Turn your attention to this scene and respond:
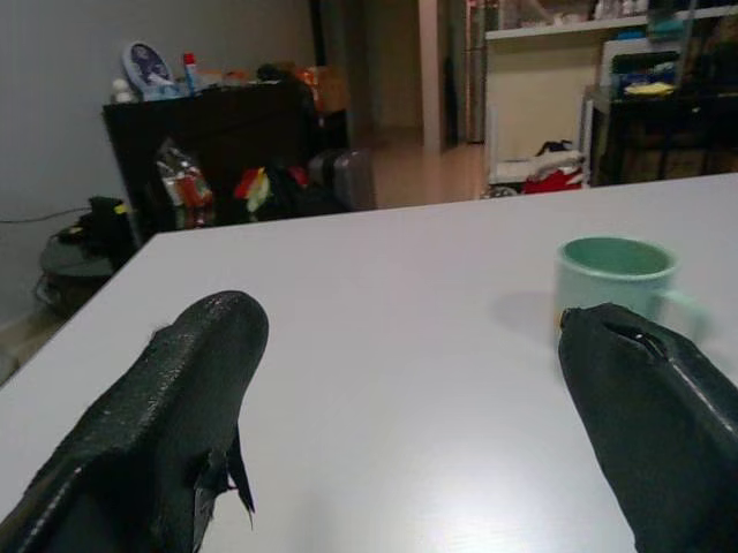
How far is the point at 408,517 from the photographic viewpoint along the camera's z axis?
25.8 cm

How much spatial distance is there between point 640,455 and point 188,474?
68 millimetres

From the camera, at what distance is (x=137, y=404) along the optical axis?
0.062 metres

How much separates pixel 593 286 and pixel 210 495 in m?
0.311

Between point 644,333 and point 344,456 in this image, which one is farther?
point 344,456

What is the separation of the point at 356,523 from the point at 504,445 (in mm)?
103

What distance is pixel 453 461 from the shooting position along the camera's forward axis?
0.946 ft

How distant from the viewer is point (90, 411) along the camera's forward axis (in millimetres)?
63

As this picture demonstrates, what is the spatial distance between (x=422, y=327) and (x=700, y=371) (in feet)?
1.169

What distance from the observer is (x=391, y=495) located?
0.271m

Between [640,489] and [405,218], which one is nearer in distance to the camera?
[640,489]

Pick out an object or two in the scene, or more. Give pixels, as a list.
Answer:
- green mug (609, 273)

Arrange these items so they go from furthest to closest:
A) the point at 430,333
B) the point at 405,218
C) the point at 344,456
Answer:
the point at 405,218, the point at 430,333, the point at 344,456

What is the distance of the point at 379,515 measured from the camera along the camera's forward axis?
0.261 meters

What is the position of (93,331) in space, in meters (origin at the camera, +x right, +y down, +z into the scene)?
(-0.287, 0.055, 0.483)

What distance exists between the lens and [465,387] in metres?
0.347

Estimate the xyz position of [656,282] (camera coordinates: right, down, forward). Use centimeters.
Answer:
(19.0, 0.3, 31.3)

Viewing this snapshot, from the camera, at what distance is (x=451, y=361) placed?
0.376 metres
